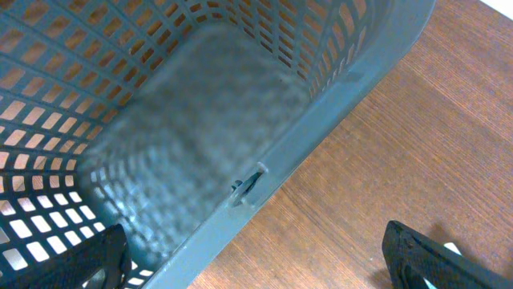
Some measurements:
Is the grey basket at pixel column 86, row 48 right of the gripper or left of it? Left
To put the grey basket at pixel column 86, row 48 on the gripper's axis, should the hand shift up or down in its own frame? Up
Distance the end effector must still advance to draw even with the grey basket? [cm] Roughly 23.7 cm
